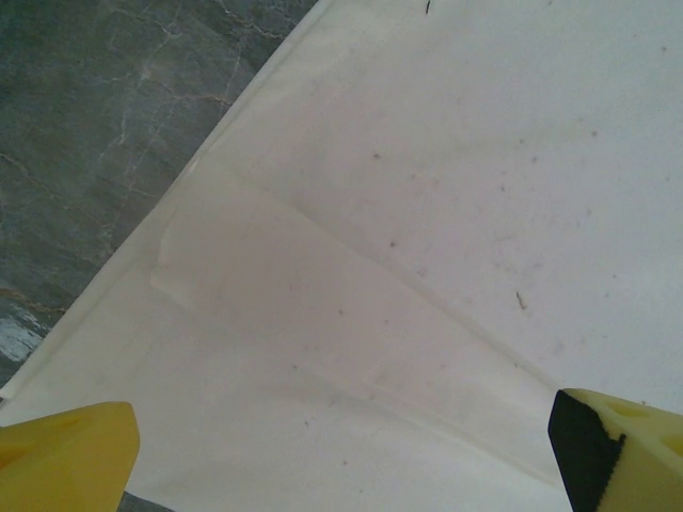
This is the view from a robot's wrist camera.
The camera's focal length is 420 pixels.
the cloth seen at (427,160) z-depth ... 6.2 inches
direct distance the surface at (62,212)–the cloth seen at (427,160) ... 5.0 inches
the surface at (437,124) observed depth ... 6.2 inches
point-to-point distance the surface at (437,124)–the surface at (653,122) ... 4.0 inches
front-most of the surface at (653,122), the surface at (248,76) ... The surface at (248,76)
